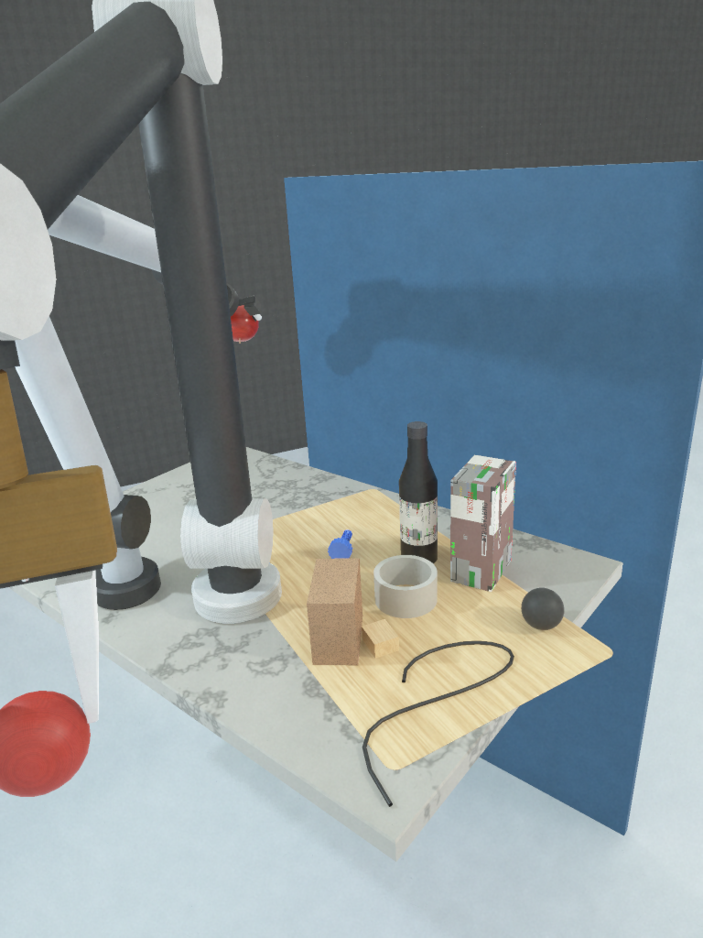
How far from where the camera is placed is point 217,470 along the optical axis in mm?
907

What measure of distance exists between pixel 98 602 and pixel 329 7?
3130mm

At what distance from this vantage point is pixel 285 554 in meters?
1.141

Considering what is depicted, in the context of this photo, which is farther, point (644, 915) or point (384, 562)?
point (644, 915)

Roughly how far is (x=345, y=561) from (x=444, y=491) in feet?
2.284

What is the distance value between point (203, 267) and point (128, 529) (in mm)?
399

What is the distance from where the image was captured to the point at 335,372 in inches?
65.88

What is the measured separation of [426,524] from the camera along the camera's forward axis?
1.053 m

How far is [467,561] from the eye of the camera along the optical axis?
1012 mm

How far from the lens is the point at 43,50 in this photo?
274.9 centimetres

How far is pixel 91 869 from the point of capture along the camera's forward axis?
5.259 feet

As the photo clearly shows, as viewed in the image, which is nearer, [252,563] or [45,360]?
[45,360]

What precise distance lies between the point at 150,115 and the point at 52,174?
0.326m

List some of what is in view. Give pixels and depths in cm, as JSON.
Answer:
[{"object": "bolt", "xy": [340, 546], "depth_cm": 109.6}, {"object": "ball", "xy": [542, 608], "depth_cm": 89.7}]

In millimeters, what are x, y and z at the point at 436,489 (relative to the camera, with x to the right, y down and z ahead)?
(130, 32, 1044)

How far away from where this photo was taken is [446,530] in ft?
3.886

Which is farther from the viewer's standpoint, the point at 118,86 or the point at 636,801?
the point at 636,801

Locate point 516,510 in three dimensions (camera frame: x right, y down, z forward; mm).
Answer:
(358, 90, 1473)
